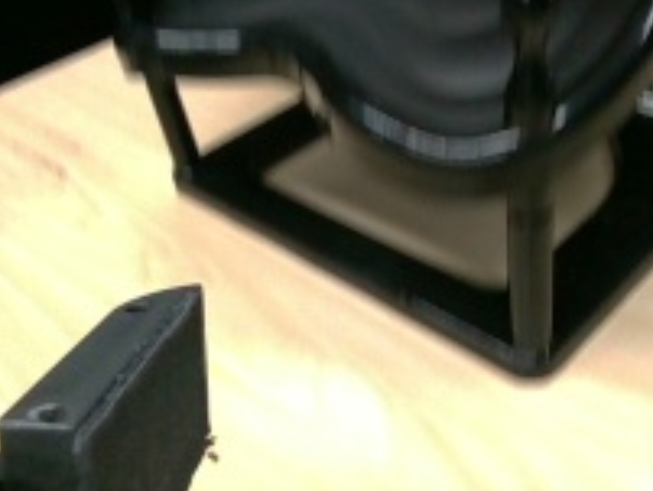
Operator: How far away from the viewer does pixel column 592, row 115 sit?
Robot: The image puts pixel column 592, row 115 at a depth of 21.3 centimeters.
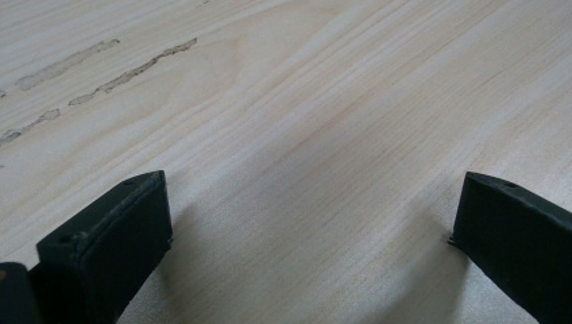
Operator: How far away from the viewer does pixel column 532, row 258 sit?
Robot: The image puts pixel column 532, row 258 at a depth of 6.4 centimeters.
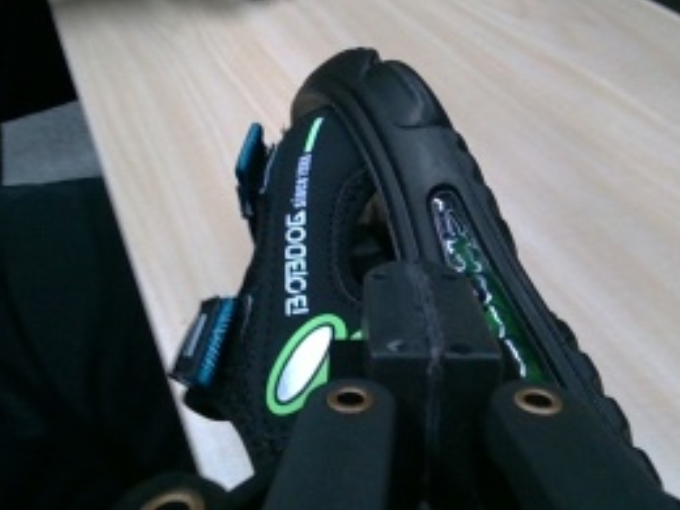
Operator: How far away from the viewer does pixel column 600, row 268 sit?
Robot: The image puts pixel column 600, row 268 at a depth of 20.1 centimeters.
